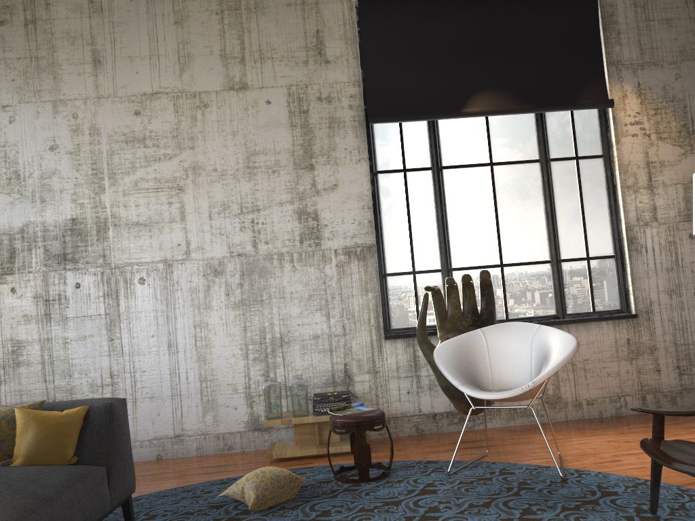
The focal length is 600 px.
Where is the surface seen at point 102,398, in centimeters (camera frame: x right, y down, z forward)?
(-138, 67, 340)

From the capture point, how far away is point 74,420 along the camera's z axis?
3177mm

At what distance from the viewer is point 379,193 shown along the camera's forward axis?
6032mm

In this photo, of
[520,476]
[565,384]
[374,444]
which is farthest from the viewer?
[565,384]

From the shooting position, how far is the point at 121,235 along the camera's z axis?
19.0 ft

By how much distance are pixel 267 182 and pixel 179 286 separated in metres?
1.32

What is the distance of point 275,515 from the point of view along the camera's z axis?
369cm

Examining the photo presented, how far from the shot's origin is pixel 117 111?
19.2 feet

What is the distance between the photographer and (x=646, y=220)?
6035mm

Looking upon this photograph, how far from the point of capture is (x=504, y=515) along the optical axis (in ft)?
11.0

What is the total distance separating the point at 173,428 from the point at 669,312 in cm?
497

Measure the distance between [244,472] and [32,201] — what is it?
10.8ft

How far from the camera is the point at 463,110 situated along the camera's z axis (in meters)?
5.89

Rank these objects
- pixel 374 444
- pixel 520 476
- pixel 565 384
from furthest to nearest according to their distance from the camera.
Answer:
1. pixel 565 384
2. pixel 374 444
3. pixel 520 476

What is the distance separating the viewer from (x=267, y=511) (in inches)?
149

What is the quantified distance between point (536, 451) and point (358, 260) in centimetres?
236

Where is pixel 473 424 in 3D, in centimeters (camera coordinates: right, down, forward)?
(122, 140, 581)

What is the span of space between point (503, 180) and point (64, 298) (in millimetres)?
4445

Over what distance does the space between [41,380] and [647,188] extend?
619 cm

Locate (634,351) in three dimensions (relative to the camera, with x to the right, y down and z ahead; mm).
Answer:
(2829, 709, 5935)

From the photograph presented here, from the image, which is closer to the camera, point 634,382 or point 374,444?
point 374,444

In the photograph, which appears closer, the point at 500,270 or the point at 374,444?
the point at 374,444

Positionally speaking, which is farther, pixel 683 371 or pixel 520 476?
pixel 683 371
